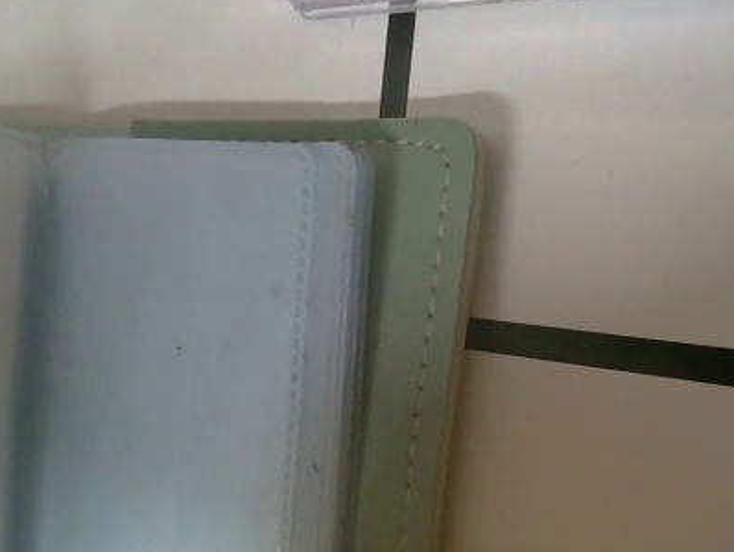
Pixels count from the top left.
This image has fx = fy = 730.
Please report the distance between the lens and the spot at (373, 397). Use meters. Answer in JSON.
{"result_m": 0.09}
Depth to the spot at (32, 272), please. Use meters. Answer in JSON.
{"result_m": 0.12}
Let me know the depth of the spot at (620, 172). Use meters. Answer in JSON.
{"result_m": 0.08}
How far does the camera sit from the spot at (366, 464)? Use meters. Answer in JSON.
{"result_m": 0.09}
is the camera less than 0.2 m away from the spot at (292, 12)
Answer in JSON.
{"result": true}
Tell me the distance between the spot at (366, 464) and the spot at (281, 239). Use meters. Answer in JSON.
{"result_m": 0.03}
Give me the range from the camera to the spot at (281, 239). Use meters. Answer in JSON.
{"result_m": 0.10}
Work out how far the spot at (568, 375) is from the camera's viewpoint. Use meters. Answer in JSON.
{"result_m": 0.08}
